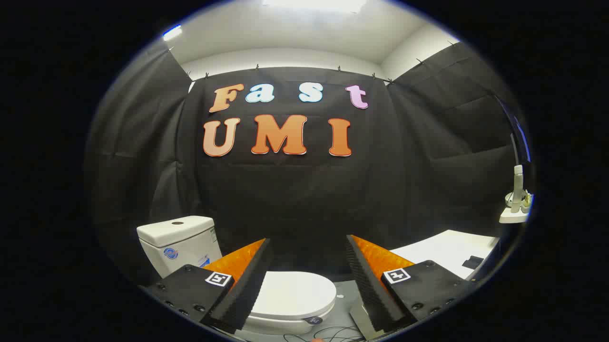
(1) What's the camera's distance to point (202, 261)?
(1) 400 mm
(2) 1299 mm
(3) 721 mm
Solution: 1
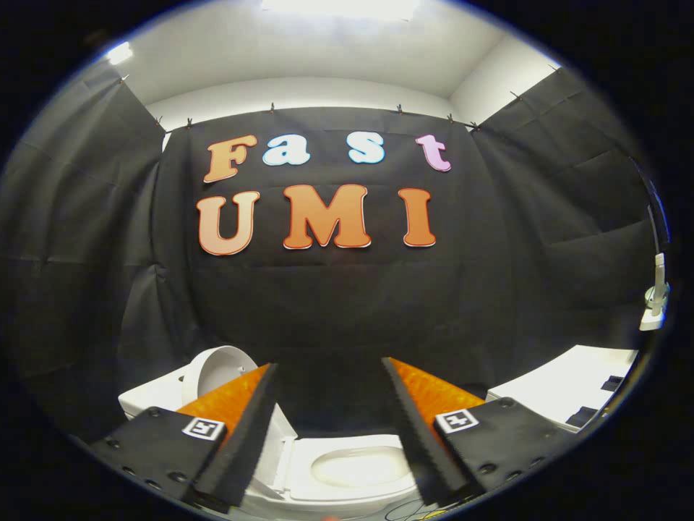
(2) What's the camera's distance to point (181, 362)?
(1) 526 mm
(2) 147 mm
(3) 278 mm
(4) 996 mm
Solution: 4
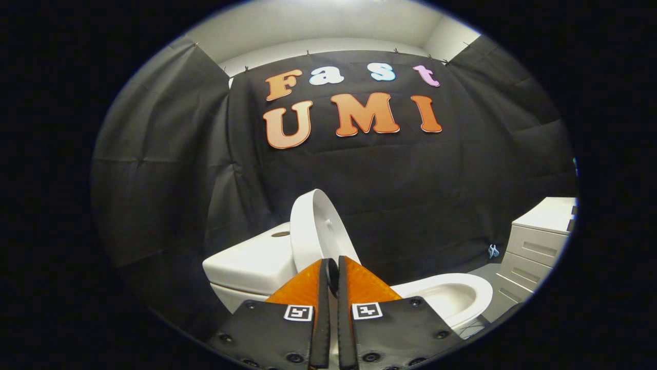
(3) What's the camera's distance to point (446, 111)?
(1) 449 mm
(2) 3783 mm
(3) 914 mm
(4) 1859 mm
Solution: 3
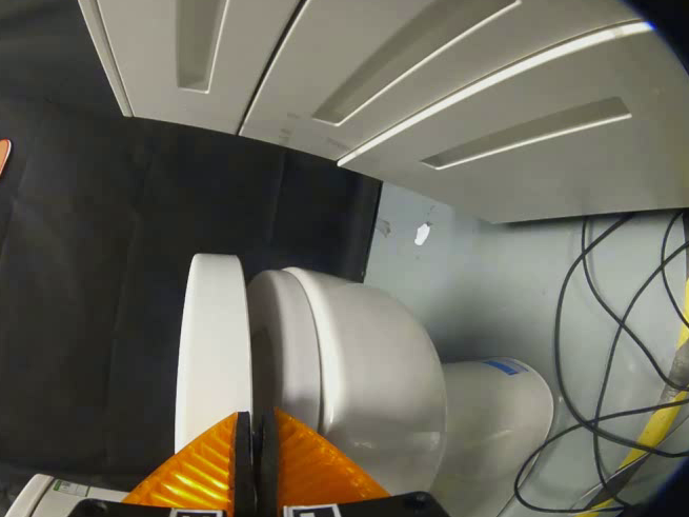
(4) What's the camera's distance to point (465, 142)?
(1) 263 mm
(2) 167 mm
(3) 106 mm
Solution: 1
